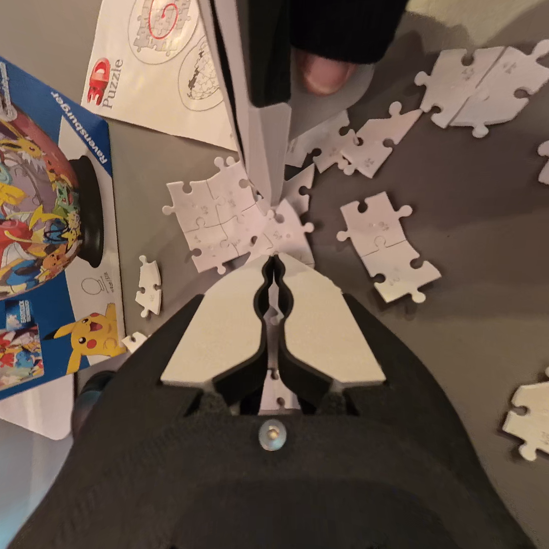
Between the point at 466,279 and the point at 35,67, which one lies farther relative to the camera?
the point at 35,67

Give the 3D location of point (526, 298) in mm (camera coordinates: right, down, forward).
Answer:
(118, 11, 108)

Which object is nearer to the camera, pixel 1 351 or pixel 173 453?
pixel 173 453

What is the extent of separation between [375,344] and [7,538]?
46.7cm

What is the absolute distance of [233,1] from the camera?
60mm

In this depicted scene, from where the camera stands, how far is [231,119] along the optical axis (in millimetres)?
115

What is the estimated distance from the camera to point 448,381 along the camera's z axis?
119 mm

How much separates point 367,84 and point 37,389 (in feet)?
1.174

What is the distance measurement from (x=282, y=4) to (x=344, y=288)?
11.5 cm

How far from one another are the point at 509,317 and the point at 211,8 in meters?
0.181

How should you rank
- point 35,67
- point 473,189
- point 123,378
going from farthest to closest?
point 35,67 → point 473,189 → point 123,378

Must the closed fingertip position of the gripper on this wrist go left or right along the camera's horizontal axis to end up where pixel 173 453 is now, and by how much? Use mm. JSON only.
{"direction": "left", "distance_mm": 20}

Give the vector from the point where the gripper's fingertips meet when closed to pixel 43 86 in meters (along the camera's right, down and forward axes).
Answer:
(-0.150, -0.112, 0.007)

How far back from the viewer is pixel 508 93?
0.351 feet

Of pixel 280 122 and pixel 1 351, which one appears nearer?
pixel 280 122

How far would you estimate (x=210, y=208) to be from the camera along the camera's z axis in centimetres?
15.1

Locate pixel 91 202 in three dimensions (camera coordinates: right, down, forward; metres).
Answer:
(-0.137, -0.054, 0.173)

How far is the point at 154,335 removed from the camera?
0.252 ft

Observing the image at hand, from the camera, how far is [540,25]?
10.4cm

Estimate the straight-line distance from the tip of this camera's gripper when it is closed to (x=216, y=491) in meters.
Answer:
0.113

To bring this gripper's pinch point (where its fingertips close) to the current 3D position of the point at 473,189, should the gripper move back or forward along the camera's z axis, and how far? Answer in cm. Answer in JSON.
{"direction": "back", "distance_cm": 2.9}

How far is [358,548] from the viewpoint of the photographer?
0.036 m

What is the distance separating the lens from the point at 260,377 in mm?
76

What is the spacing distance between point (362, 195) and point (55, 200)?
0.641 ft

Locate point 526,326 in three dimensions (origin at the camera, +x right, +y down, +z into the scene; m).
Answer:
(0.119, 0.024, 0.109)

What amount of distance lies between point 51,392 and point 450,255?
1.119ft

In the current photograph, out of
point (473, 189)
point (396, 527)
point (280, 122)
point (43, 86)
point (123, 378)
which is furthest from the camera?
point (43, 86)
